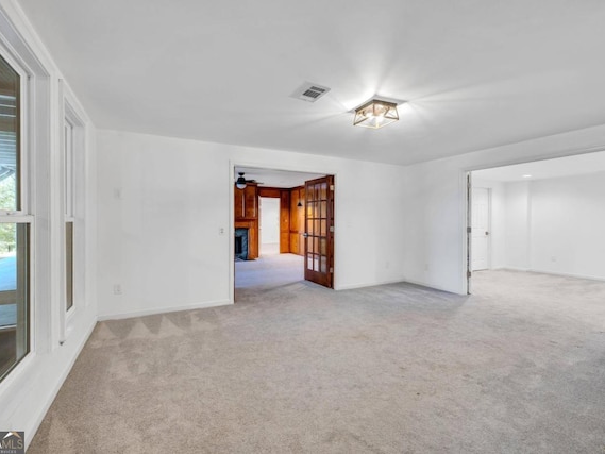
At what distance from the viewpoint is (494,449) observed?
1.62 meters

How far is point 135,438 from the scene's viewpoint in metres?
1.65

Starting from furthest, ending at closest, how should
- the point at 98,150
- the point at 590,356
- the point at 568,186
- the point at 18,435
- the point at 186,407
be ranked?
the point at 568,186, the point at 98,150, the point at 590,356, the point at 186,407, the point at 18,435

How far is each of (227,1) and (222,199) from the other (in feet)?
9.53

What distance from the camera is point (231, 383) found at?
87.3 inches

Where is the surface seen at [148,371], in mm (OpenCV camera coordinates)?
(-1244, 1165, 2363)

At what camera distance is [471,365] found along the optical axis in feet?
8.33

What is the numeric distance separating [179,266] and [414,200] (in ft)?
14.1

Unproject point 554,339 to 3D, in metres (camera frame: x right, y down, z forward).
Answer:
(2.58, 1.15, 3.09)

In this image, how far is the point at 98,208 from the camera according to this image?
11.4 ft

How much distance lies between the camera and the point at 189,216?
3.98 m

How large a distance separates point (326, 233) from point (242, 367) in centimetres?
319

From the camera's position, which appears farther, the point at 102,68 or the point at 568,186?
the point at 568,186

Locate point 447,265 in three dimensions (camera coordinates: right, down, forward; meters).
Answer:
(2.46, 0.65, 5.10)

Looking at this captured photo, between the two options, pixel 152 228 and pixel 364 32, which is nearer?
pixel 364 32

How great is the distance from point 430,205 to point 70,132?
17.3 ft

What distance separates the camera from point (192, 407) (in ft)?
6.33

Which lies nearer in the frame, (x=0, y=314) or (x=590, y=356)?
(x=0, y=314)

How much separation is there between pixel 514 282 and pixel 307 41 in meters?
6.30

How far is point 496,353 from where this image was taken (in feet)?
9.07

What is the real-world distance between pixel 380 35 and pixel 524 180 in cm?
757

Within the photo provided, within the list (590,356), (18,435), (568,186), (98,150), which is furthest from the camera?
(568,186)

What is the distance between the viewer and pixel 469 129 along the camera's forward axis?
11.5ft
